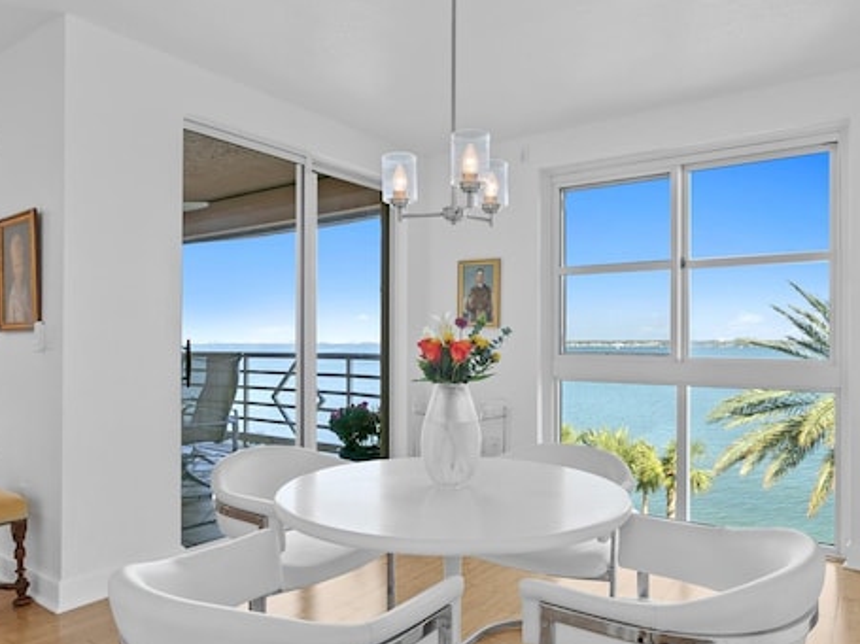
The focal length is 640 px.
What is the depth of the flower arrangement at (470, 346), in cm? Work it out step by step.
Edges: (417, 340), (506, 340)
Actual span: about 28.4 cm
Span in pixels = 506 - 417 = 89 px
Depth = focal length * actual span / span in pixels = 640 * 28.4 / 89 = 204.2 cm
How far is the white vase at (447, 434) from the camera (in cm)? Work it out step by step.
Edges: (450, 383), (450, 485)
Actual span: about 32.7 cm
Span in pixels = 485 - 383 = 102 px
Depth = focal length * actual span / span in pixels = 640 * 32.7 / 102 = 205.2 cm
